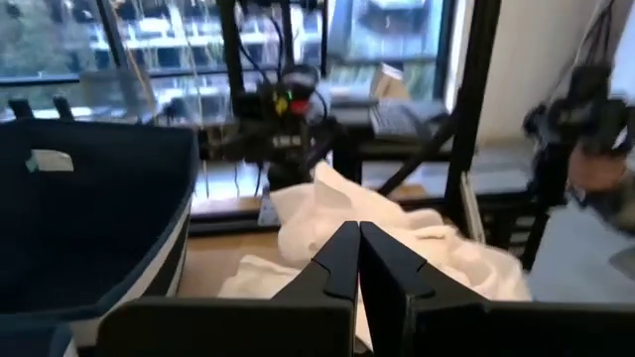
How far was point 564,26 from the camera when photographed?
2.631 metres

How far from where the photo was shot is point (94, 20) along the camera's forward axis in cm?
259.2

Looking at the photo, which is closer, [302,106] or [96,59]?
[302,106]

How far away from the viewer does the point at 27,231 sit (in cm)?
47.9

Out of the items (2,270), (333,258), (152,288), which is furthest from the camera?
(2,270)

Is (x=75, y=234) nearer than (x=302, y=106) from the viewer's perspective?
Yes

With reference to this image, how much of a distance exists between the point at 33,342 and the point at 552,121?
2.593 feet

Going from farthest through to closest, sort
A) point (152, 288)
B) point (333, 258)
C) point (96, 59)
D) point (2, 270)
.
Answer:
point (96, 59), point (2, 270), point (152, 288), point (333, 258)

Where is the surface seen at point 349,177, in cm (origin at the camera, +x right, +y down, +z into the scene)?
(9.4, -1.6, 103.0)

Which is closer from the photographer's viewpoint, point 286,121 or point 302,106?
point 286,121

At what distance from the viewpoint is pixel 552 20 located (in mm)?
2612

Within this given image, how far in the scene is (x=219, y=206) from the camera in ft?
2.557

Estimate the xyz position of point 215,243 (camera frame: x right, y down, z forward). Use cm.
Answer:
(-22.0, 13.0, 67.5)

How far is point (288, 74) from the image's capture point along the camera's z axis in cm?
102.3

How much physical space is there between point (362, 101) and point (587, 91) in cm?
63.8

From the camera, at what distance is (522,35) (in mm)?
2658

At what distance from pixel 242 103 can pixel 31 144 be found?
0.316m

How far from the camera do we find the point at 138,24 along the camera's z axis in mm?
2638

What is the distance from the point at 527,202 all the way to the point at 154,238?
0.808 metres

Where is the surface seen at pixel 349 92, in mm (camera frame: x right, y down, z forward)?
(109, -331, 1192)

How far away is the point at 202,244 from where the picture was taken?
67.2cm

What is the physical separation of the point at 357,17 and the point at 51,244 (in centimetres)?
276.3

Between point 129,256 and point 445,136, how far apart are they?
0.650m
